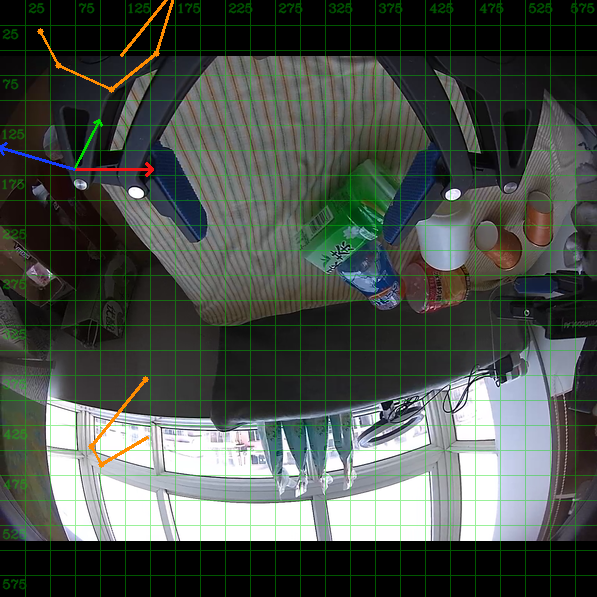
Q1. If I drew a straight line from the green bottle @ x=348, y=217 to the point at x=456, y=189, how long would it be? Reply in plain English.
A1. That's roughly 12.7 cm.

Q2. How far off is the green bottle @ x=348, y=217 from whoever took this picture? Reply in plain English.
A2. Somewhere near 18.2 cm.

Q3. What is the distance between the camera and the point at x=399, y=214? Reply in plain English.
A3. 9.1 cm from the camera.

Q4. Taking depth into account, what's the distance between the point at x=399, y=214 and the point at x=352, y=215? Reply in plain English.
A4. 9.5 cm or so.

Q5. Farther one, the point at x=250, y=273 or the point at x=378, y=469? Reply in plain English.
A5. That would be the point at x=378, y=469.

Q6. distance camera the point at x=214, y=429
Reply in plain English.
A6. Around 102.1 cm.

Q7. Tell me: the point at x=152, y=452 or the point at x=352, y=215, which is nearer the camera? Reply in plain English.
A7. Should be the point at x=352, y=215.

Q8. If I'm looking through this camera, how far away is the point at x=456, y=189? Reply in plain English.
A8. The point at x=456, y=189 sits about 6.1 cm away.

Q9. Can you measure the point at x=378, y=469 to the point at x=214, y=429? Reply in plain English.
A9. About 86.3 cm.

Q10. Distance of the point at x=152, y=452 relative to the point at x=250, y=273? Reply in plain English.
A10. They're about 132.1 cm apart.

